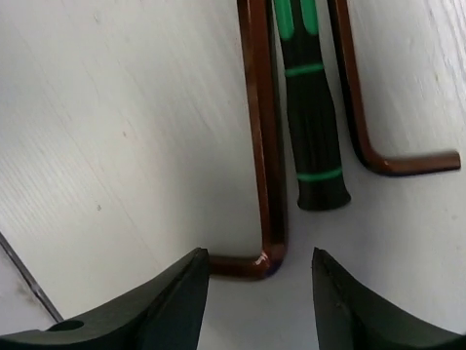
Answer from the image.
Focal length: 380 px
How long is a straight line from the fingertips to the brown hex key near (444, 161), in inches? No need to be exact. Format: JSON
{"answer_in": 3}
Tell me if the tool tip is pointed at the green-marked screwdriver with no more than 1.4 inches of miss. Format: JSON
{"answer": false}
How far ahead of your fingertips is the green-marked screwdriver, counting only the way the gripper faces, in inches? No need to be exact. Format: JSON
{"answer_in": 1}
